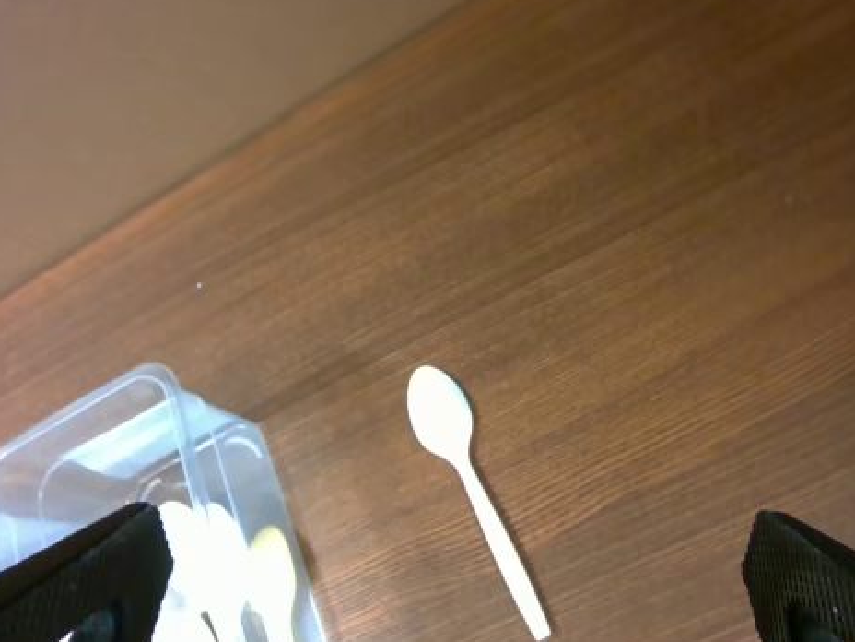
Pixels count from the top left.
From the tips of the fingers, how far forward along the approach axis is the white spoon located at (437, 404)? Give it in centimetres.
Looks like 24.4 cm.

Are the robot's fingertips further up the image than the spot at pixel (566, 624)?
Yes.

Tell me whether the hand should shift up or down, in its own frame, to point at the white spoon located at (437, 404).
You'd move down.

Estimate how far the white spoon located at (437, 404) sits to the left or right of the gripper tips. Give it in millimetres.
It's 13 mm left.

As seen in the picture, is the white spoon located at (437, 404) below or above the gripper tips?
In the picture, the white spoon located at (437, 404) is above the gripper tips.

